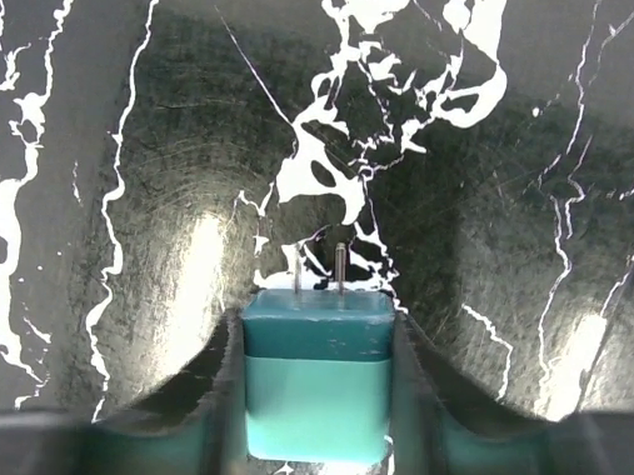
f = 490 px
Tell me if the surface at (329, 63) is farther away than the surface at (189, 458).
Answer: Yes
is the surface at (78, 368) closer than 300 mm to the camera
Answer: Yes
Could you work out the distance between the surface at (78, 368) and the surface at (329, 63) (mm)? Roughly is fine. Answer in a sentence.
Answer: That's roughly 129 mm.
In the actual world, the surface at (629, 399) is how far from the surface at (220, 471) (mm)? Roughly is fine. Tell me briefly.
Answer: Somewhere around 131 mm.
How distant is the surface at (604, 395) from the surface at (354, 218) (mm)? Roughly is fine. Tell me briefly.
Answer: Approximately 97 mm.
